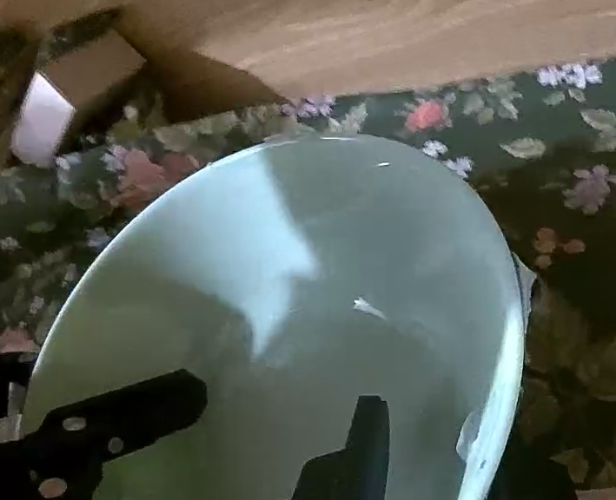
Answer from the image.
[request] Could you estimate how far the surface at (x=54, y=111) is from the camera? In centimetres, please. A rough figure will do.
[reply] 27 cm
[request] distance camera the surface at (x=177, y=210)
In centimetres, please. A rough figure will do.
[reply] 18 cm
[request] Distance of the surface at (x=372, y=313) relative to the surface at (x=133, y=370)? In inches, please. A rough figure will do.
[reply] 3 in
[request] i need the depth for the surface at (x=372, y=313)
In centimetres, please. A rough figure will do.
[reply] 16 cm
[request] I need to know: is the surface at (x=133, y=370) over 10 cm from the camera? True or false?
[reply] True
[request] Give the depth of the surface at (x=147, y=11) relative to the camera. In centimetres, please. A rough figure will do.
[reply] 29 cm
